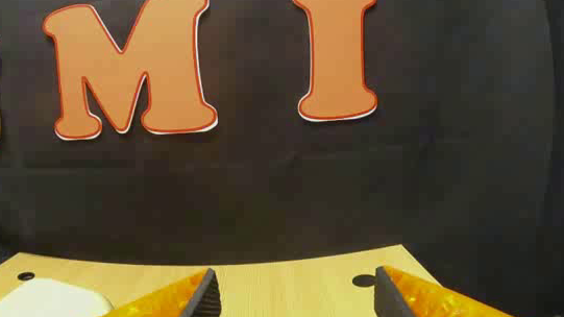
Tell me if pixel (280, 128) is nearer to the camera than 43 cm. no
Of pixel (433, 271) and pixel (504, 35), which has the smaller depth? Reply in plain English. Pixel (504, 35) is the nearer one.
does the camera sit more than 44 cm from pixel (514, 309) yes
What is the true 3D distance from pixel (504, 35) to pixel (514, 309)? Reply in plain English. I'd say 81.2 cm.
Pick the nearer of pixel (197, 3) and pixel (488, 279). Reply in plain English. pixel (197, 3)
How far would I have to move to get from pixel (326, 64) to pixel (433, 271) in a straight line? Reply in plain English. Somewhere around 67.5 cm.
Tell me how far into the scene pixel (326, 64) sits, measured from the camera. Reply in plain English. Close to 63.0 cm.
